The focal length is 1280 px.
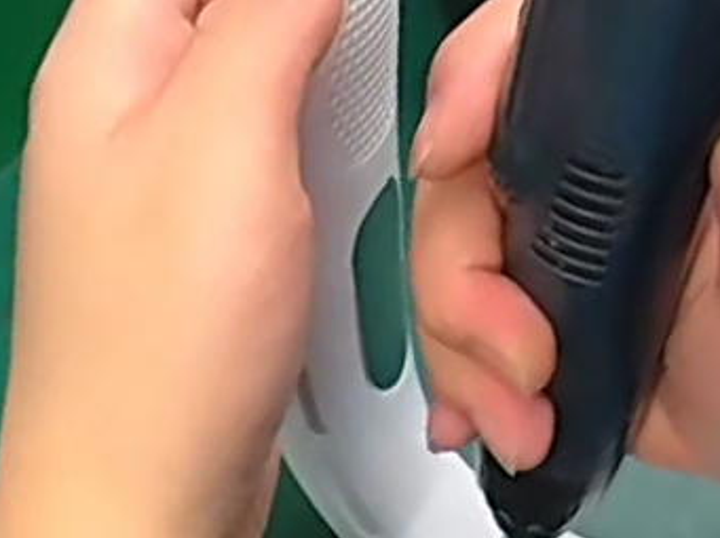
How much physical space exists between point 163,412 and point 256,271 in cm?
2.6

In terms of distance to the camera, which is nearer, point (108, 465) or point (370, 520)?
point (108, 465)

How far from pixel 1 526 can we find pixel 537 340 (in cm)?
9.4

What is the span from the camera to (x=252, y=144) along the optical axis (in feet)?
0.66

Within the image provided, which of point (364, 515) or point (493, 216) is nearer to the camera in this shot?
point (493, 216)

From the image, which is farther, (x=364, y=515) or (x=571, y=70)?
(x=364, y=515)

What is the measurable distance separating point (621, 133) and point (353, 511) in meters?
0.17

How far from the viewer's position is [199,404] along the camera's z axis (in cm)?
20.0

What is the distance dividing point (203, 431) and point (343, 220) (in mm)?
92

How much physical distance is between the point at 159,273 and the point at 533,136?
0.201 ft

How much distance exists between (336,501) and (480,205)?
0.12 metres

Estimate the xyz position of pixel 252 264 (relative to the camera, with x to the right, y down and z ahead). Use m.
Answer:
(-0.016, -0.001, 0.198)

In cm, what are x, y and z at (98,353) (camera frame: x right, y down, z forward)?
(-4.1, 1.3, 20.4)

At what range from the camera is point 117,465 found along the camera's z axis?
7.96 inches

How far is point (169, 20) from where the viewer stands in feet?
0.77

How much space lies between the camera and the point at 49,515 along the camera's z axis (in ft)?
0.67

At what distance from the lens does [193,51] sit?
0.692 ft

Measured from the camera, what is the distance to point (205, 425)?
0.20 metres

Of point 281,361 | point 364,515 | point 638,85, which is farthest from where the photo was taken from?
point 364,515

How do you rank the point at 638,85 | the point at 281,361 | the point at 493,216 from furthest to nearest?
the point at 493,216
the point at 281,361
the point at 638,85

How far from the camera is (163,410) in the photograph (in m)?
0.20

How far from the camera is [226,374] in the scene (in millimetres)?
199

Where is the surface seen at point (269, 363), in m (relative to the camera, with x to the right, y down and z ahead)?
(-0.014, 0.015, 0.201)
